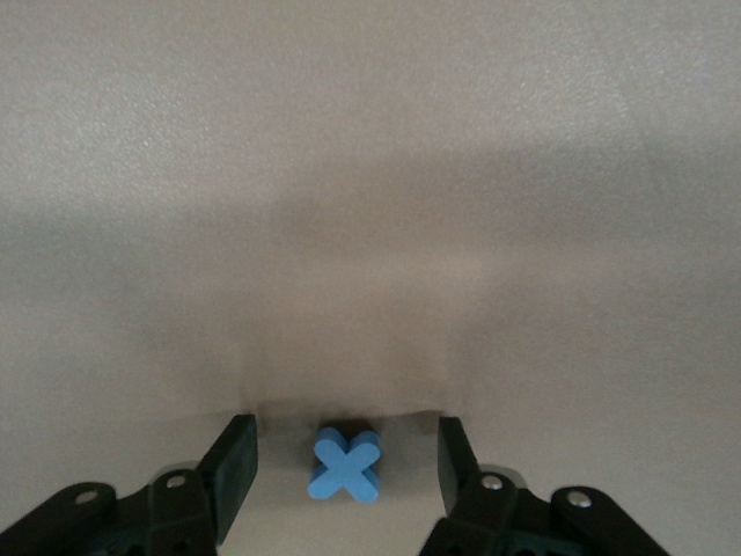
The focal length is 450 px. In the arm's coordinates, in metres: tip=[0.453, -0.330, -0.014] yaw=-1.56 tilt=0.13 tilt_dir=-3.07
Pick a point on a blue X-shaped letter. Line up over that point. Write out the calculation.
Blue X-shaped letter: pixel (345, 462)
Where the gripper would land: (346, 452)
Error right in the image ≈ 0.000 m
Error up in the image ≈ 0.006 m (as if seen from straight overhead; perspective puts the point's pixel below the landing spot)
Image right, in the arm's axes = (cos(yaw), sin(yaw)) = (cos(-1.56), sin(-1.56)) = (0.011, -1.000)
Image up, in the arm's axes = (-sin(yaw), cos(yaw)) = (1.000, 0.011)
Move = error right × image right + error up × image up = 0.000 × (0.011, -1.000) + 0.006 × (1.000, 0.011) = (0.006, 0.000) m
New position = tip + move = (0.453, -0.330) + (0.006, 0.000) = (0.459, -0.330) m
Distance to move = √(0.006² + 0.000²) = 0.006 m
Already lined up (within 0.02 m)? 0.006 < 0.02, so yes
